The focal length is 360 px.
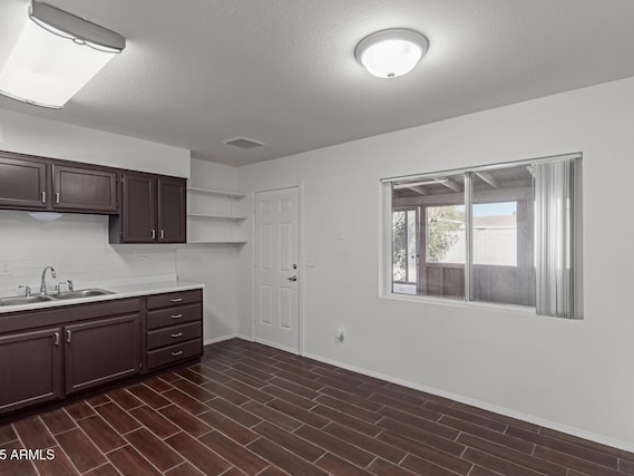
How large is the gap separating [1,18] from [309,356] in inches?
149

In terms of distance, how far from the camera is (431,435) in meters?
2.56

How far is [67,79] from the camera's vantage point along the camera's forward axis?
91.2 inches

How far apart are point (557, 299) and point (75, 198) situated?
13.7ft

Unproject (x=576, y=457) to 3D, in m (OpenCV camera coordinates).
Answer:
(1.66, 1.41, 2.25)

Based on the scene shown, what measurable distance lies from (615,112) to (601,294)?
1.24 meters

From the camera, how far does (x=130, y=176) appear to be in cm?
382

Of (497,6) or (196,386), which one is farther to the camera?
(196,386)

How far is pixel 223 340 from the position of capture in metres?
5.06

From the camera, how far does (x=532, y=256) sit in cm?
279

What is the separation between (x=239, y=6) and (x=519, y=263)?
2642 millimetres

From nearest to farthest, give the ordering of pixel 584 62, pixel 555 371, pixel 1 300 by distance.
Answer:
1. pixel 584 62
2. pixel 555 371
3. pixel 1 300

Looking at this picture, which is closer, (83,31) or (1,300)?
(83,31)

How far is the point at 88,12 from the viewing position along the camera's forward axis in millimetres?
1760

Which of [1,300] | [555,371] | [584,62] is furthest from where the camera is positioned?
[1,300]

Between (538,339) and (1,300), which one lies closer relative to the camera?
(538,339)

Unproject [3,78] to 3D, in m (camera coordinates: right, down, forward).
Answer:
(-1.93, -0.99, 2.33)

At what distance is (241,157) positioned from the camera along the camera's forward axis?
469cm

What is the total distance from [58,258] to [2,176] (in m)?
0.89

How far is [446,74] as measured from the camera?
7.61ft

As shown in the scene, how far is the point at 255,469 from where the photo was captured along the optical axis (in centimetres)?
223

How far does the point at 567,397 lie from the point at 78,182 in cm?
445

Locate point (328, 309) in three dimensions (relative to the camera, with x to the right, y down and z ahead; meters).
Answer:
(0.13, 0.81, 4.14)
